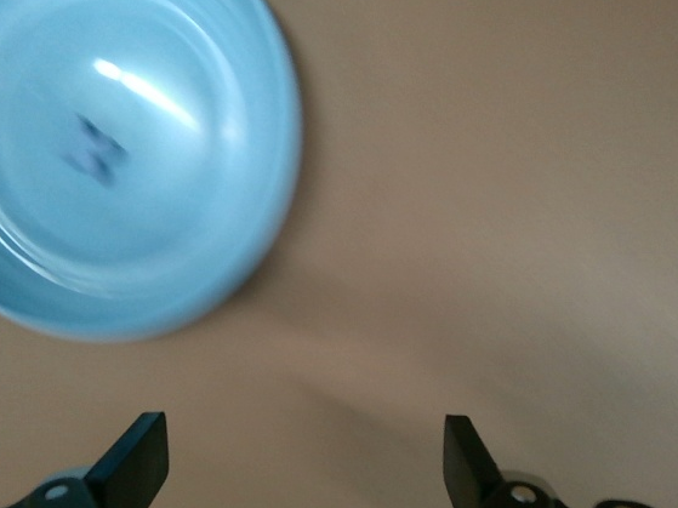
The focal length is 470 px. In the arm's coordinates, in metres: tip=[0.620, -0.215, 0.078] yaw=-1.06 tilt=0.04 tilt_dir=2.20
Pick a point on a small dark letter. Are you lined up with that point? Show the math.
Small dark letter: pixel (95, 149)
Where the gripper would land: (322, 368)
Offset right in the image ≈ -0.109 m
Offset up in the image ≈ 0.114 m
Image right, in the arm's axes = (cos(yaw), sin(yaw)) = (cos(-1.06), sin(-1.06)) = (0.489, -0.872)
Image up, in the arm's axes = (-sin(yaw), cos(yaw)) = (0.872, 0.489)
Move = offset right · image right + offset up · image up = -0.109 · (0.489, -0.872) + 0.114 · (0.872, 0.489) = (0.046, 0.151) m
Goal = tip + move = (0.620, -0.215) + (0.046, 0.151) = (0.666, -0.064) m
Distance to move = √(0.046² + 0.151²) = 0.158 m
Lined up (within 0.02 m)? 0.158 ≥ 0.02, so no
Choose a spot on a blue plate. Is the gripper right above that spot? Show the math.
Blue plate: pixel (222, 149)
Where the gripper would land: (322, 368)
Offset right in the image ≈ -0.045 m
Offset up in the image ≈ 0.112 m
Image right, in the arm's axes = (cos(yaw), sin(yaw)) = (cos(-1.06), sin(-1.06)) = (0.489, -0.872)
Image up, in the arm's axes = (-sin(yaw), cos(yaw)) = (0.872, 0.489)
Move = offset right · image right + offset up · image up = -0.045 · (0.489, -0.872) + 0.112 · (0.872, 0.489) = (0.076, 0.094) m
Goal = tip + move = (0.620, -0.215) + (0.076, 0.094) = (0.696, -0.121) m
Distance to move = √(0.076² + 0.094²) = 0.121 m
Lined up (within 0.02 m)? 0.121 ≥ 0.02, so no
